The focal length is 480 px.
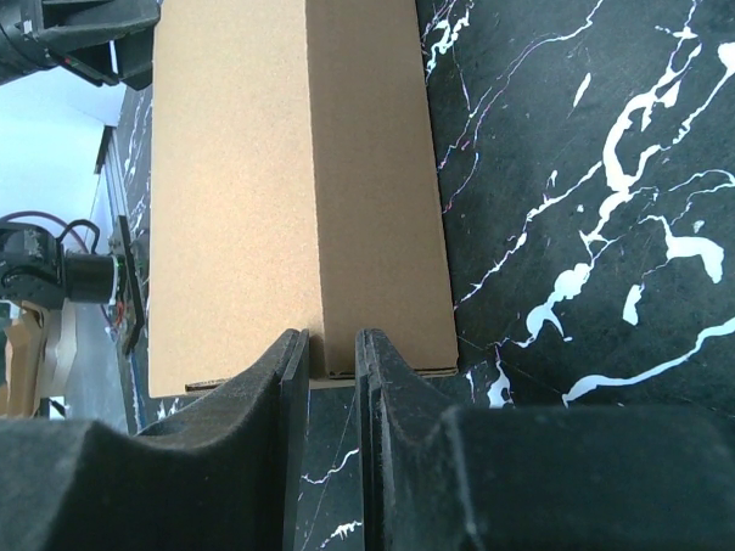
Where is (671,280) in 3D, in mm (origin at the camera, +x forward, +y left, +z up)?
(128, -81, -1)

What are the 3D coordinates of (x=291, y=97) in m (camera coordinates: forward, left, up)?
(0.171, 0.027, 0.063)

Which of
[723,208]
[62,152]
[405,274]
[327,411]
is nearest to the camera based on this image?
[723,208]

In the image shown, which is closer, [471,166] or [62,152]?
[471,166]

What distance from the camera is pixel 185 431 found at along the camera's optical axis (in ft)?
0.213

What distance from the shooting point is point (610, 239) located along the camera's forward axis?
14.1 cm

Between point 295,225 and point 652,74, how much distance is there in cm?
11.5

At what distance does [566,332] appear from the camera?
149mm

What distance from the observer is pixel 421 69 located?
0.673 ft

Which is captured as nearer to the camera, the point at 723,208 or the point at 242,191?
the point at 723,208

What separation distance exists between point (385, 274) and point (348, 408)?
0.095m

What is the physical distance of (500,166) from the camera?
0.173 meters

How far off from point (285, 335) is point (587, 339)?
9.0cm

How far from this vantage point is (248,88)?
198mm

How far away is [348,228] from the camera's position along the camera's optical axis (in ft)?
0.521

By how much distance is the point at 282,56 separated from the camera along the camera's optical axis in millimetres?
178

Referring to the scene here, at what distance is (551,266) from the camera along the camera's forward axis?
0.508 ft

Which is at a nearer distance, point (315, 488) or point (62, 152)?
point (315, 488)

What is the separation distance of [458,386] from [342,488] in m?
0.091

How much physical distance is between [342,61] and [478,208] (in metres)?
0.073

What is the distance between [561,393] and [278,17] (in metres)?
0.170

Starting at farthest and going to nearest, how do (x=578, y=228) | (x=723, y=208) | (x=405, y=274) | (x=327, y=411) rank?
(x=327, y=411) > (x=405, y=274) > (x=578, y=228) > (x=723, y=208)

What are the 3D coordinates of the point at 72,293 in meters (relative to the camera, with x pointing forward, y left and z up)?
(0.558, 0.350, -0.022)
